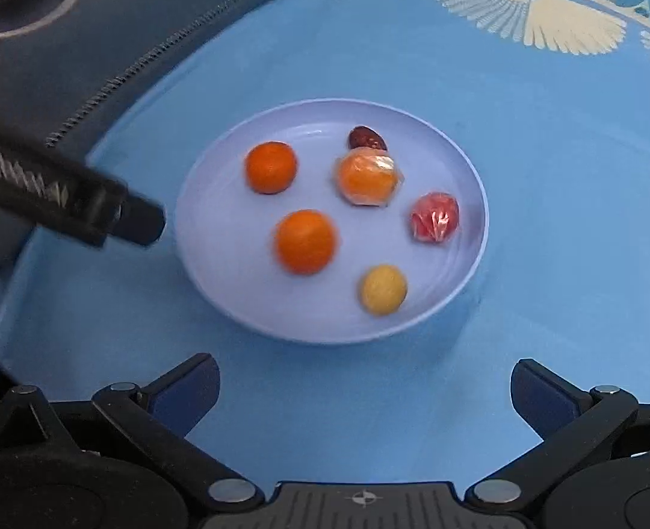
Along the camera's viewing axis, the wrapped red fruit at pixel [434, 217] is 0.265 m out.
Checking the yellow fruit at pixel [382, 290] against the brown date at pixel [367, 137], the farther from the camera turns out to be the brown date.
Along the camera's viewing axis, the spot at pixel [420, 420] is 0.220 m out.
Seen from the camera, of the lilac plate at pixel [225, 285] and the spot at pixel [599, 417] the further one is the lilac plate at pixel [225, 285].
